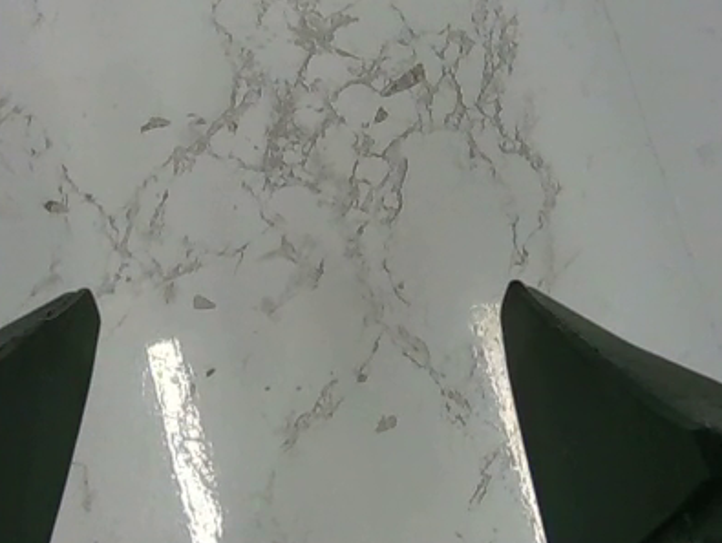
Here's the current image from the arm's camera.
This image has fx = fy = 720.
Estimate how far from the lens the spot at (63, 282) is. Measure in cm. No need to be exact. About 34 cm from the camera.
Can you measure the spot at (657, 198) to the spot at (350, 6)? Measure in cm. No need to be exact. They're about 18 cm apart.
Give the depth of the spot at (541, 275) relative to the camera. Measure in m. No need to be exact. The depth is 0.36 m.
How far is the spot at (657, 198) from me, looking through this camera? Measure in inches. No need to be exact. I'd say 14 in.
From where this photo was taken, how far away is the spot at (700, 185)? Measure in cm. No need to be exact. Maybe 37 cm.
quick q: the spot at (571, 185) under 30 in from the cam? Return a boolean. True
